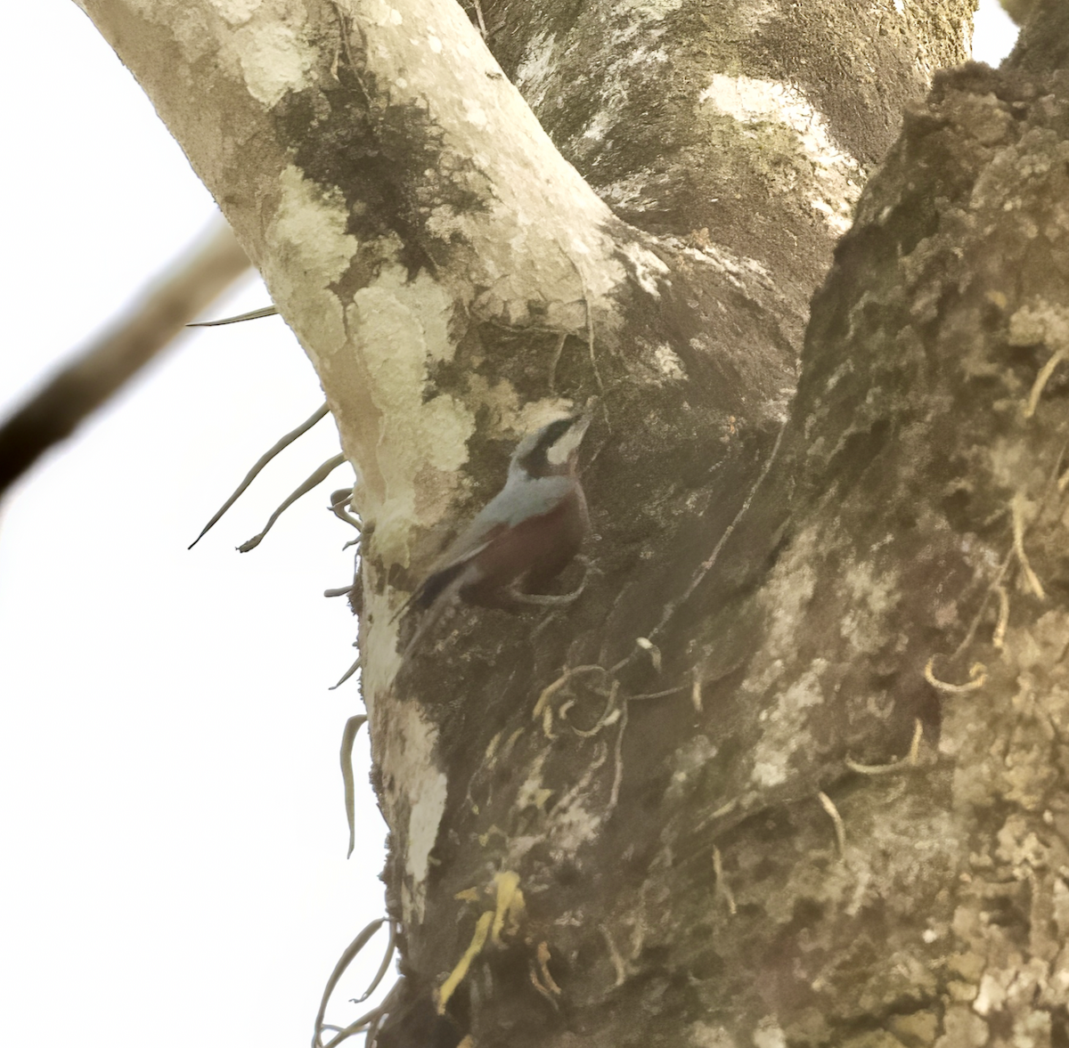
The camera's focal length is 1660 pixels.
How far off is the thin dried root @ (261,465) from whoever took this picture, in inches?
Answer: The depth is 31.6 in.
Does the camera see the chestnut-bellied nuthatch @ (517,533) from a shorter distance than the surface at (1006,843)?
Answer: nope
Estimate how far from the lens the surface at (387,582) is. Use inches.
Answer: It's 25.8 in away.
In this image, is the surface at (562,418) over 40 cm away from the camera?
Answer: yep
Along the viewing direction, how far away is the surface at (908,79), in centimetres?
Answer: The surface at (908,79) sits about 90.1 cm away.
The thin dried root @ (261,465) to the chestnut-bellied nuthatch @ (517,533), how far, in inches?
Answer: About 9.0 in apart.
